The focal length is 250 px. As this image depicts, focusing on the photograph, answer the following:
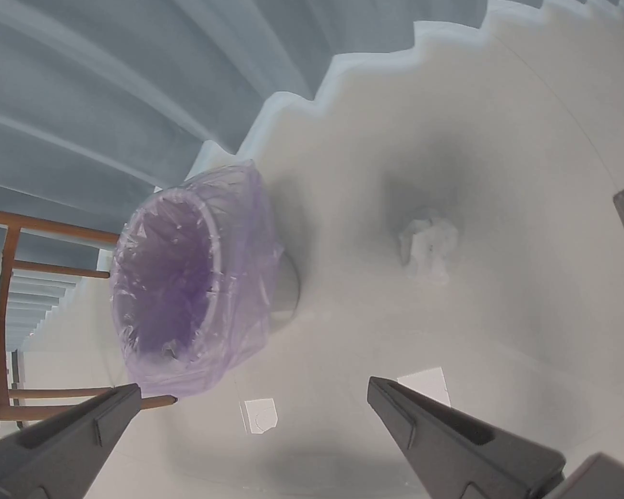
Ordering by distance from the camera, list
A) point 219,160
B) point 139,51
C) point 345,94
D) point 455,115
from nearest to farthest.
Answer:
point 139,51 < point 455,115 < point 345,94 < point 219,160

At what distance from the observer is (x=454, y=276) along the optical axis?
13.98 inches

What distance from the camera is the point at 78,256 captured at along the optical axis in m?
0.630

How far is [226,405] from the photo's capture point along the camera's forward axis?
0.459m

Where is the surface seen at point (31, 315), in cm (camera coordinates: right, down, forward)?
(-166.7, 38.0, 86.1)

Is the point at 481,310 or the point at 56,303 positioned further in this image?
the point at 56,303

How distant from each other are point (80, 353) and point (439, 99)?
4.752 feet

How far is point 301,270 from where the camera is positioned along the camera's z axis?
1.486 ft

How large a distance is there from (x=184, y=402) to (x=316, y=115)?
30.01 inches

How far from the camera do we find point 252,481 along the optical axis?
1.280 feet

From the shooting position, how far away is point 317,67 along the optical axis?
447 mm

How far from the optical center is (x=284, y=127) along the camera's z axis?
0.536 meters

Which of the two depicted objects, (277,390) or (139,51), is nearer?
(139,51)

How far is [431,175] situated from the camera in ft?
1.306

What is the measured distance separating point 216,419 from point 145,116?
0.706 m

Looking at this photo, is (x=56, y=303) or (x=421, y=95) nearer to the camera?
(x=421, y=95)

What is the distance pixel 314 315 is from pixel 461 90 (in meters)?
0.495

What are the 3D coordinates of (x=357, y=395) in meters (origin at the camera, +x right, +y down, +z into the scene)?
(0.082, 0.232, 0.368)

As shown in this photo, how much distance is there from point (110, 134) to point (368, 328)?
61.9cm

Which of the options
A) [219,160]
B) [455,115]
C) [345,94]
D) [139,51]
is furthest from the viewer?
[219,160]

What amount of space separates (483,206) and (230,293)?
1.264 ft

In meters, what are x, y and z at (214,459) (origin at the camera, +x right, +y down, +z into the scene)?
(-0.207, 0.501, 0.438)

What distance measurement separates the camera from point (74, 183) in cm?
41.9
